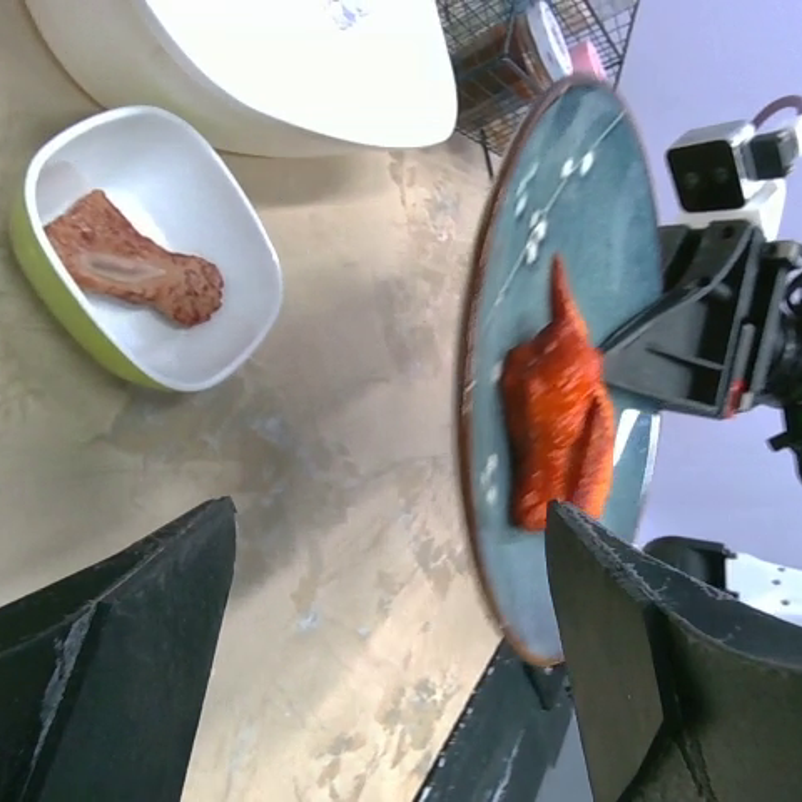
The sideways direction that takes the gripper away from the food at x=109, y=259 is right.
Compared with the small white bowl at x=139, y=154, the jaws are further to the right in the image.
